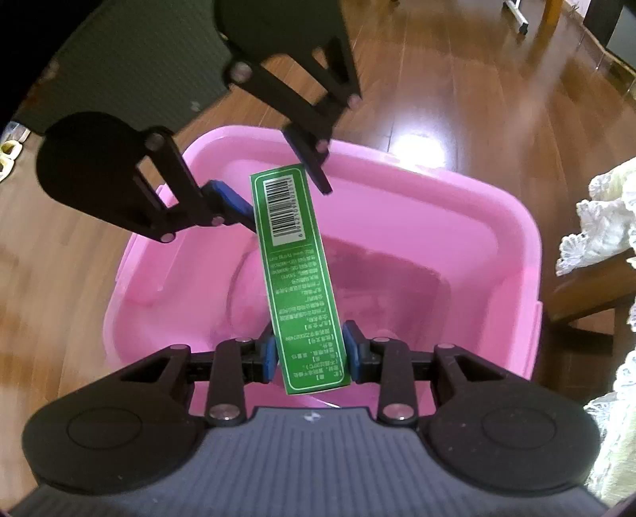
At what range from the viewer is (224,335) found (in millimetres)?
260

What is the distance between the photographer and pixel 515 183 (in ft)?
1.592

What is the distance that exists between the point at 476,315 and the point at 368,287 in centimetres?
10.0

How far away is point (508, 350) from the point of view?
0.121m

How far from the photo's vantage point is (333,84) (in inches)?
4.26

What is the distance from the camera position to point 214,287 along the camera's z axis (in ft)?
0.790

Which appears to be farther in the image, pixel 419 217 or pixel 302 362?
pixel 419 217

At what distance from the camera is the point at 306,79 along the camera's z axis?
627 mm

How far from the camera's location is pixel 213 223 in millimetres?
144

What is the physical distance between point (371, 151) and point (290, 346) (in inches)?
4.51

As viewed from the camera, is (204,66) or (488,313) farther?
(488,313)

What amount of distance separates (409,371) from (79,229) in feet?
2.531

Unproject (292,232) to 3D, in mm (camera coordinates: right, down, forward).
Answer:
(-9, -11, 125)

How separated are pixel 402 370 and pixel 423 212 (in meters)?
0.123

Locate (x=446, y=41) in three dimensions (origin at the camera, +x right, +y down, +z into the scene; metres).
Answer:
(0.410, -0.671, 0.665)

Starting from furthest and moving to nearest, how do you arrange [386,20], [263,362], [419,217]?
[386,20], [419,217], [263,362]

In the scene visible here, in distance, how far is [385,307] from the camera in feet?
0.802

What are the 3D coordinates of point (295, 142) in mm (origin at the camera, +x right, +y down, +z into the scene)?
(-8, -53, 128)

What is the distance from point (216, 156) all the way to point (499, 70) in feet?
2.905

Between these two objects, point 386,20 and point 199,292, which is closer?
point 199,292

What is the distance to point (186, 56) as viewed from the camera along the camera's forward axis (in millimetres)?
68

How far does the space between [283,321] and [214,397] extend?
0.191 feet

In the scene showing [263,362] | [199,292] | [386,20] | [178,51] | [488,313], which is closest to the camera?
[178,51]
